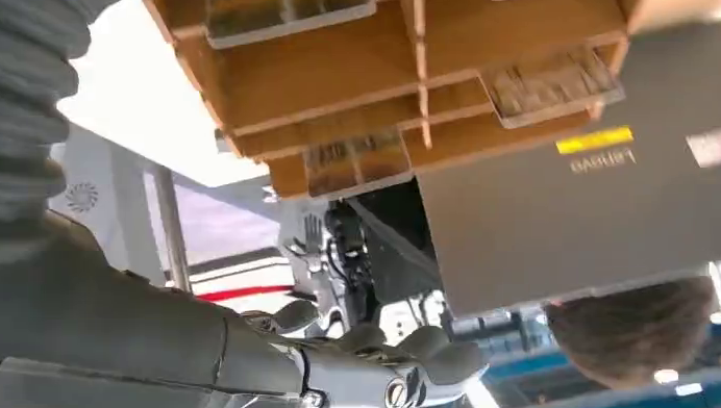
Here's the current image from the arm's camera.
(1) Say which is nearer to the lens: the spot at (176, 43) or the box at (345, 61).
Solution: The spot at (176, 43).
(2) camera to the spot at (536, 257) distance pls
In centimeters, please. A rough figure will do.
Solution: Roughly 42 centimeters.
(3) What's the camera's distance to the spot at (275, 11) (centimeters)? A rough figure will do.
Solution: Roughly 15 centimeters.
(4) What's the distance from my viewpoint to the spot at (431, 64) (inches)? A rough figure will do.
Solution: Roughly 9 inches.
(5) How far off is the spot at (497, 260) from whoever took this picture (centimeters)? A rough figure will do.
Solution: Roughly 42 centimeters.
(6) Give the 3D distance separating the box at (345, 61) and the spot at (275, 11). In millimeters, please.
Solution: Roughly 88 millimeters.
